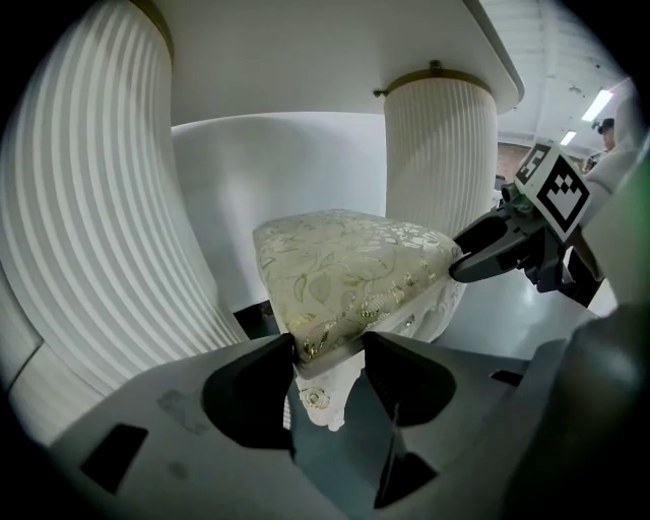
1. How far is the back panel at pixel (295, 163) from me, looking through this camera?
18.7 inches.
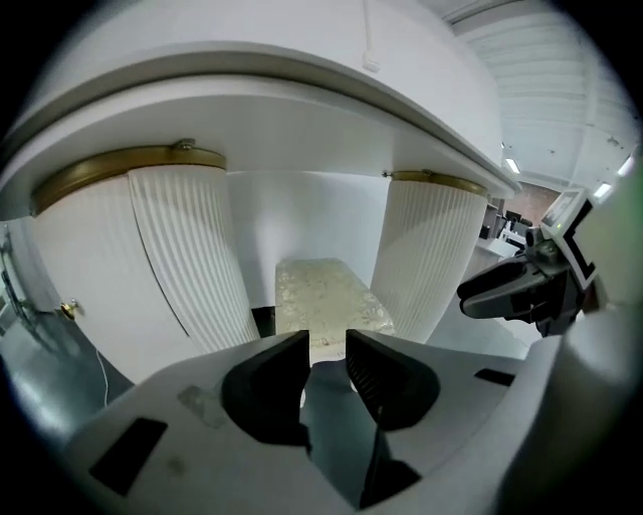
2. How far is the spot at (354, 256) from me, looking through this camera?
32.2 inches.
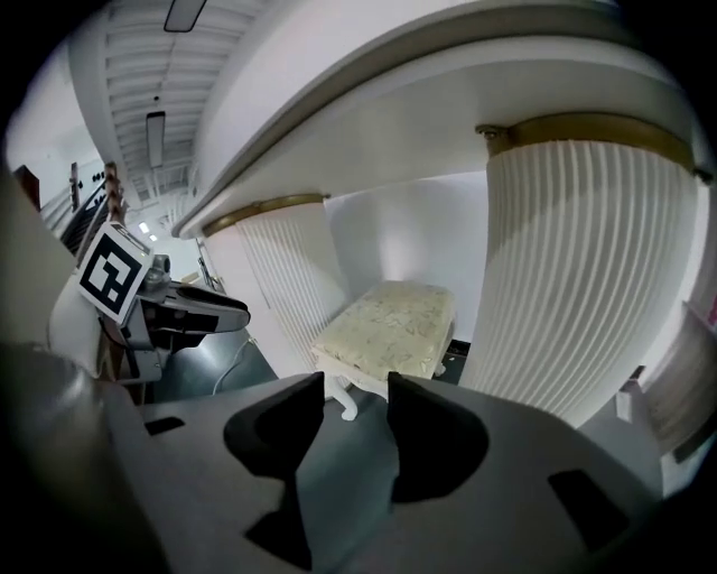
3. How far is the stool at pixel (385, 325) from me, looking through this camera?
14.0 inches.
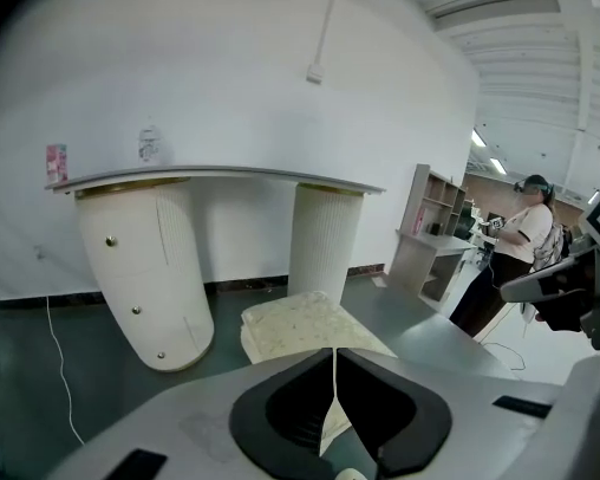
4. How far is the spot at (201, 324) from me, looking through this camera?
26.0 inches.
